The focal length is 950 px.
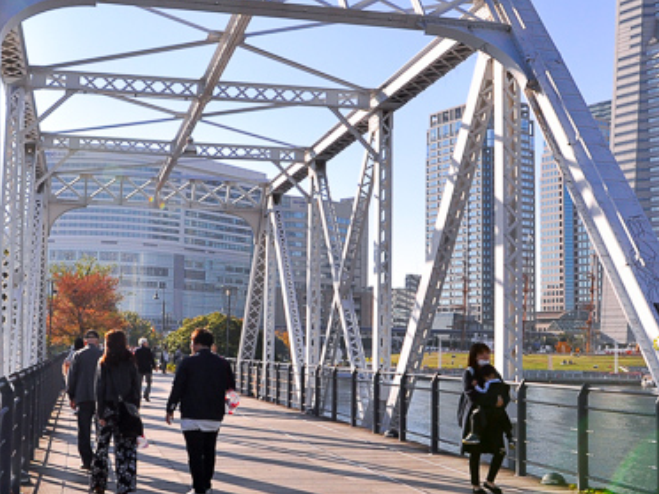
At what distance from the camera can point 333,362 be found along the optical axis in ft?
79.1

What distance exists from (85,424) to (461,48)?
8443mm

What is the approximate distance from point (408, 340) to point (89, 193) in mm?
16057

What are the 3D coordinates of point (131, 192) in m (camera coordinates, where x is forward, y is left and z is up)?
(28.61, 6.06, 1.69)

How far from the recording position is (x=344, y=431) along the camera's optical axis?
57.4ft

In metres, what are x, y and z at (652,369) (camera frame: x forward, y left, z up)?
(10.48, -3.43, -1.30)

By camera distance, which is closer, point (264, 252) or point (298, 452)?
point (298, 452)

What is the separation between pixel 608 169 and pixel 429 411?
4.65 m

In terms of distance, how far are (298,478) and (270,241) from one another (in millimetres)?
19390

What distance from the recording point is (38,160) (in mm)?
23175

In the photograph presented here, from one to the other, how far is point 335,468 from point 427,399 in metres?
3.91

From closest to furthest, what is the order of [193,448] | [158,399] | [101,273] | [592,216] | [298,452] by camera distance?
[193,448] < [592,216] < [298,452] < [158,399] < [101,273]

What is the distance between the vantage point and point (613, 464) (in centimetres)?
991

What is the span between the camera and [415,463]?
12626mm

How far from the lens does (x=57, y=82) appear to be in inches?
714

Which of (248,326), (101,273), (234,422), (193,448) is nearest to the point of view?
(193,448)

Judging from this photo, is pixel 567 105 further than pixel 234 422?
No

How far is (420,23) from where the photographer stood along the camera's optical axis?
42.0 feet

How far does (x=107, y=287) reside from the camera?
64.0 m

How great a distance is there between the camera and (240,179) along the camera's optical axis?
92.7 ft

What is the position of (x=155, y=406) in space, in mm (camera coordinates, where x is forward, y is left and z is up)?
(24233, 4528, -4128)

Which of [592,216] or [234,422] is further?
[234,422]

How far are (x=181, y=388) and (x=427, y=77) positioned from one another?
968cm
